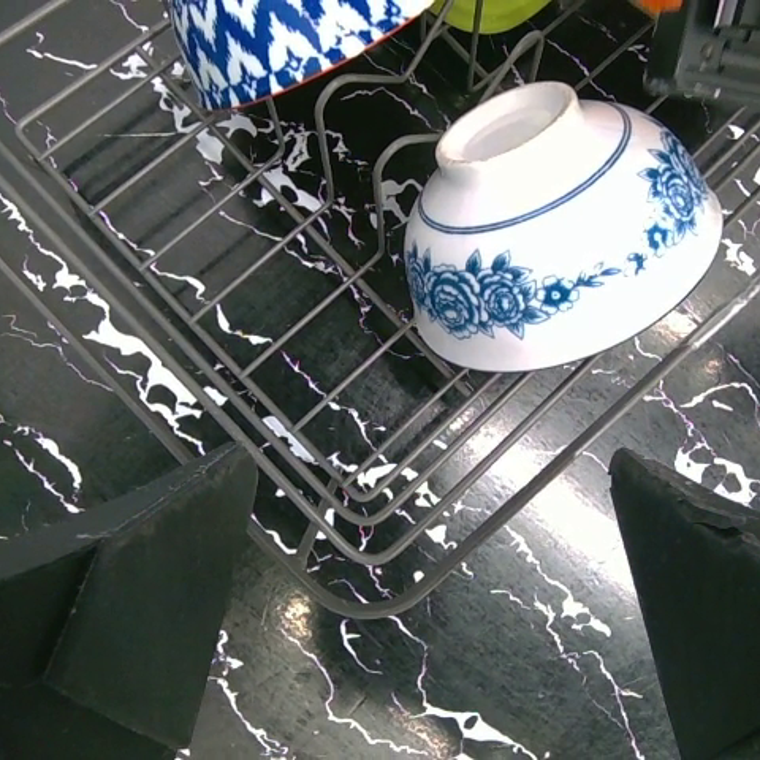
Input: Align with the flowered bowl at pixel 247,48: left or right? Answer in a sentence.
Output: Relative to the end effector, the flowered bowl at pixel 247,48 falls on the left.
Input: Please report the distance between the fingertips and the white bowl at pixel 564,225. Answer in a sentence.
Output: The distance from the fingertips to the white bowl at pixel 564,225 is 0.082m.
Input: What's the remaining forward stroke to the flowered bowl at pixel 247,48? Answer in a sentence.
Output: Ignoring sideways offset, the flowered bowl at pixel 247,48 is ahead of the fingertips along the tool axis by 0.124m.
